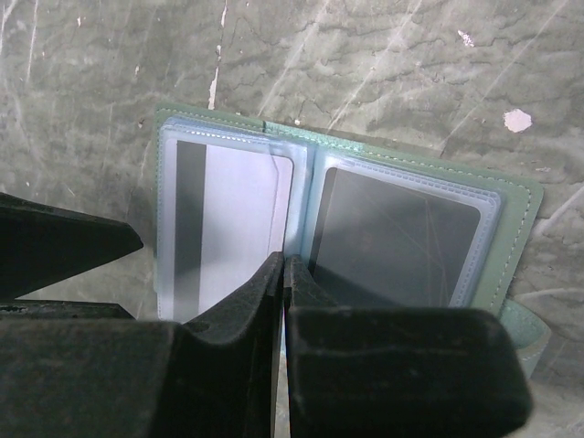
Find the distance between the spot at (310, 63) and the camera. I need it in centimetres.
13 cm.
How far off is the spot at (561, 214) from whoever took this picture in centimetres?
11 cm.
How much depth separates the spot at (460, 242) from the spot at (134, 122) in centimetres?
6 cm.
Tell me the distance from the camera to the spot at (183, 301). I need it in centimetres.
18 cm.
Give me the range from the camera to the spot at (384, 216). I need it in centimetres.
13 cm.
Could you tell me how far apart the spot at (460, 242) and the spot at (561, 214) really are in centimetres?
3 cm.
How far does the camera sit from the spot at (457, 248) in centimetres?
12 cm.
